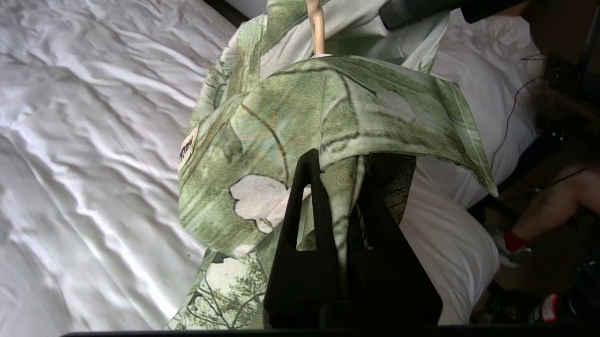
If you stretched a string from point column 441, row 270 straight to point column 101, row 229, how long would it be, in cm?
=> Roughly 49.0 cm in a straight line.
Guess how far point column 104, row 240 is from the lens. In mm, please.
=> The camera is 356 mm from point column 104, row 240.
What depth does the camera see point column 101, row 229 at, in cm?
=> It's about 36.4 cm away.
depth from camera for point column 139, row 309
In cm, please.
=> Estimated at 32.2 cm.
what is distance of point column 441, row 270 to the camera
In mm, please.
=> 481 mm.
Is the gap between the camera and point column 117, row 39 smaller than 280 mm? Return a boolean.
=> False
